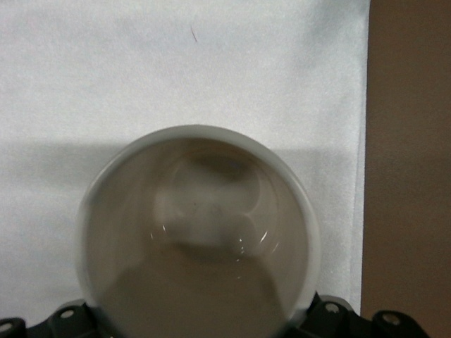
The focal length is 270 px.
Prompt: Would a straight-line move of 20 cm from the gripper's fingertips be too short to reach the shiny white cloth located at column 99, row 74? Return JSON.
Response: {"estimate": false}

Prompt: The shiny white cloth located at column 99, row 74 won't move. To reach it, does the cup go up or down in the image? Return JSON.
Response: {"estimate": "up"}

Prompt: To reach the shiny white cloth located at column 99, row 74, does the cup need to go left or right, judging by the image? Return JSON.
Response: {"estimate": "left"}

